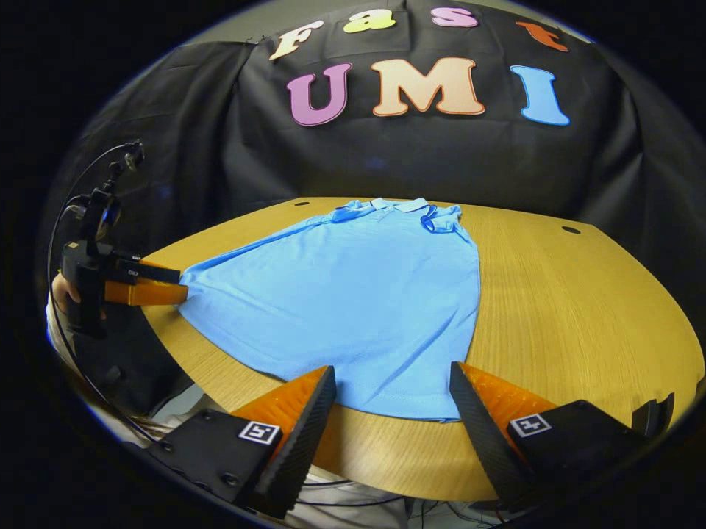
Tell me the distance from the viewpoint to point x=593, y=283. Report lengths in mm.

around 202 mm

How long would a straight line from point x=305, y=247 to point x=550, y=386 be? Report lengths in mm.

around 396 mm

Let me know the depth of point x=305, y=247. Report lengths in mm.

around 403 mm

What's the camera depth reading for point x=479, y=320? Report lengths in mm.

around 191 mm

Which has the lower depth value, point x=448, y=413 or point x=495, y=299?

point x=448, y=413

